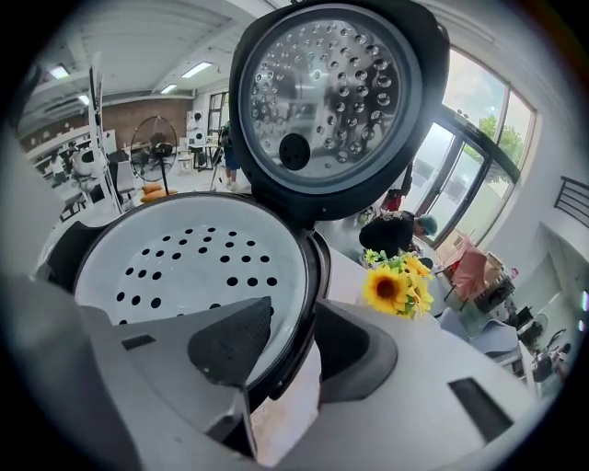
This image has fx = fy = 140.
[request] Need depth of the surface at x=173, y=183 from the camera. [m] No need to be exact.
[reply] 2.71 metres.
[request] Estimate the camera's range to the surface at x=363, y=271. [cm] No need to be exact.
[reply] 41 centimetres.
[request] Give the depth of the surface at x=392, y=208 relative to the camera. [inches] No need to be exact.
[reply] 95 inches.
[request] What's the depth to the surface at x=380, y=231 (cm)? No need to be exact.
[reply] 131 centimetres.
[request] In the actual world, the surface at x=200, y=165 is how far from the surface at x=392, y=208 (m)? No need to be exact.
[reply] 5.35 metres.
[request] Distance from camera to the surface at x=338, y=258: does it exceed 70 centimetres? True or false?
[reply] False.
